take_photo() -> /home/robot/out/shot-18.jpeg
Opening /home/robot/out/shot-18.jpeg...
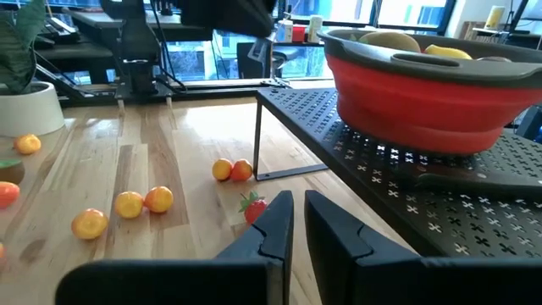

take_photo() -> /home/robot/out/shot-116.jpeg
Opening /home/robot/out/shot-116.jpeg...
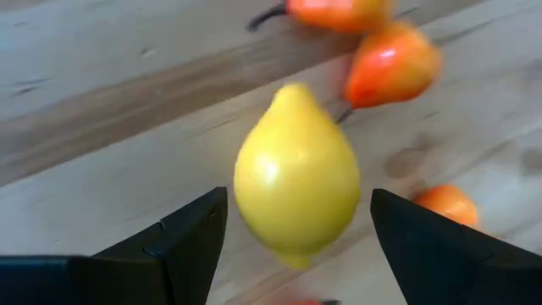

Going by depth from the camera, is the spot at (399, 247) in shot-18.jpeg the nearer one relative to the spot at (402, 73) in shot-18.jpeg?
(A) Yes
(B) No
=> A
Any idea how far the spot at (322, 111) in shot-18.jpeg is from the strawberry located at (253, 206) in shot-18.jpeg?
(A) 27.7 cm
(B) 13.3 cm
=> B
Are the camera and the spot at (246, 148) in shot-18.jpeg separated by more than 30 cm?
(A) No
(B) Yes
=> B
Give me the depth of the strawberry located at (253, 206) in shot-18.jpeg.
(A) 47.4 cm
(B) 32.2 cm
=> B
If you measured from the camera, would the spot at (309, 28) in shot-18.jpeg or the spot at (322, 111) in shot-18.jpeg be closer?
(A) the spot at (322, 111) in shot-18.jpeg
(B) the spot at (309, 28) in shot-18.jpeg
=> A
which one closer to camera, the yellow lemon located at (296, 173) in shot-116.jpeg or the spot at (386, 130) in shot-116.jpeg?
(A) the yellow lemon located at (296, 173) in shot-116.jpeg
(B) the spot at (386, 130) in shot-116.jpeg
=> A
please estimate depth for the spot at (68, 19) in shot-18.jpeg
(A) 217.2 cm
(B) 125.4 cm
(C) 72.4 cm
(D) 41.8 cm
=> B
